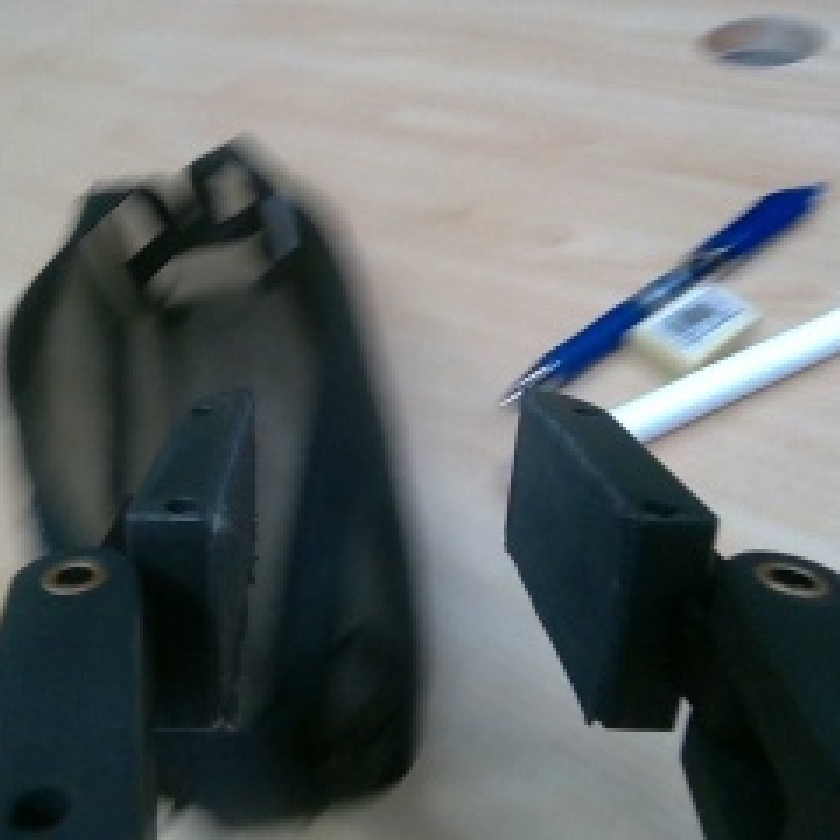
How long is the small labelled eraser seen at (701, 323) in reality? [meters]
~0.034 meters.
